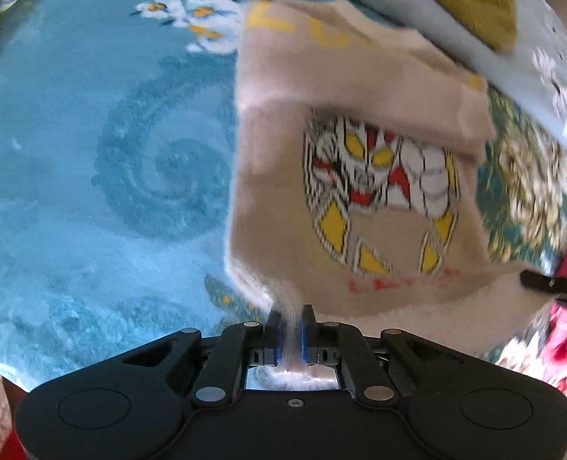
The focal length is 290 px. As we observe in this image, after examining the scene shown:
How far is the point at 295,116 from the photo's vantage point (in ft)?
0.813

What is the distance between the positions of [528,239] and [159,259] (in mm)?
560

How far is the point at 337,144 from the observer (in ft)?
0.875

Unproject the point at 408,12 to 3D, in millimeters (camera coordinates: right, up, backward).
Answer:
(176, 321, -300)

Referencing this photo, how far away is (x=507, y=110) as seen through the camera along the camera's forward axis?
0.380m

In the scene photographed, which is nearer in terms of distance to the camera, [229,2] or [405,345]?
[405,345]

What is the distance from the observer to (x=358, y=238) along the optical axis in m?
0.265

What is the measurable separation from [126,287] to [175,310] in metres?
0.051

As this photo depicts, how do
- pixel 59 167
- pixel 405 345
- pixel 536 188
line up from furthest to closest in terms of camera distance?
pixel 536 188 → pixel 59 167 → pixel 405 345

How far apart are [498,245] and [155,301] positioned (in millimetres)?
454

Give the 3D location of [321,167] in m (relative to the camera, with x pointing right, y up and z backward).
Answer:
(0.035, 0.058, -0.261)

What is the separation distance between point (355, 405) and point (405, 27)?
18.47 inches

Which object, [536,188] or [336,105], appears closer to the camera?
[336,105]

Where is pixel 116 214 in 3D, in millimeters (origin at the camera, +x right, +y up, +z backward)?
(-153, 16, -232)

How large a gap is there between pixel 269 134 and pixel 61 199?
212 mm

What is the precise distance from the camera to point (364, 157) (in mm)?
273

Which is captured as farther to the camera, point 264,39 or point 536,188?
point 536,188

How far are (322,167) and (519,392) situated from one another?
239 mm

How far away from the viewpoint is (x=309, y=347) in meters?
0.098

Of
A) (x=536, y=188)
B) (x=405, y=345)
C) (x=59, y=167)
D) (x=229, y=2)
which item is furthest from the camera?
(x=536, y=188)

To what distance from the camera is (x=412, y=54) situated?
29.7 cm

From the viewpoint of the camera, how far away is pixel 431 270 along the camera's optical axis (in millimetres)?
283

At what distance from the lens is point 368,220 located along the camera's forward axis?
0.270 meters
